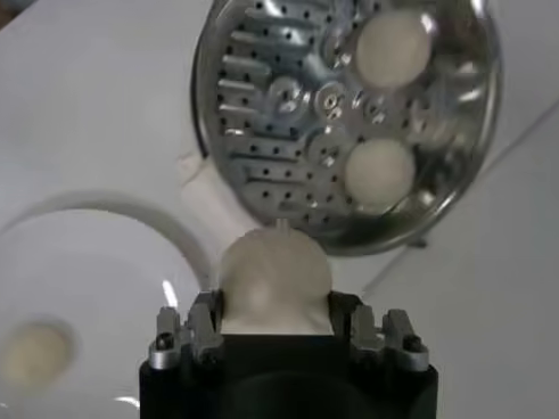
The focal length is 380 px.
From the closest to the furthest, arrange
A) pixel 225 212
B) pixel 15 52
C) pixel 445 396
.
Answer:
pixel 225 212 < pixel 15 52 < pixel 445 396

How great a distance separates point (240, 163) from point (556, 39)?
616 mm

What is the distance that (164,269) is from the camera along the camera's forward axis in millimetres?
502

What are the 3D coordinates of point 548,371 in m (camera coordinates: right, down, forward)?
(0.518, 0.314, 0.751)

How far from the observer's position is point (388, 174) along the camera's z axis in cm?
39.7

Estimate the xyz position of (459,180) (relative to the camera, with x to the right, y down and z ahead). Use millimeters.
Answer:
(178, -29, 385)

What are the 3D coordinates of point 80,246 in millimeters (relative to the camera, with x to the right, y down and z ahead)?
(-257, 48, 470)

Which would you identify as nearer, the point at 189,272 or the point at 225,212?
the point at 225,212

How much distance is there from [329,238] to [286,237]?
6.07 inches

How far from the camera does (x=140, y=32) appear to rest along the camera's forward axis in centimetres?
47.3

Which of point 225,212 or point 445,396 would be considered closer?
point 225,212

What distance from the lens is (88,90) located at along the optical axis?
46.3 centimetres

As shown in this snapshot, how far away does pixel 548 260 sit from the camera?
2.349 ft

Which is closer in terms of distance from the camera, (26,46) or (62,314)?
(26,46)

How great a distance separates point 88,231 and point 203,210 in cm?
21.9

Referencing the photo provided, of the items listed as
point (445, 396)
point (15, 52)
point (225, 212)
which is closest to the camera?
point (225, 212)

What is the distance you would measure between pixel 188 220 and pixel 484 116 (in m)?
0.370

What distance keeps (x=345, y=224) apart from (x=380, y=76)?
15.9 centimetres

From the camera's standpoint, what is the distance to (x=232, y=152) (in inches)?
15.09

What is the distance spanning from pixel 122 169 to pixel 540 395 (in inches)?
34.13

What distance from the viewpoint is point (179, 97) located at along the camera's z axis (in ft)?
1.629

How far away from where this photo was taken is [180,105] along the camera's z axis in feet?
1.634

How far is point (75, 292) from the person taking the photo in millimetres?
481
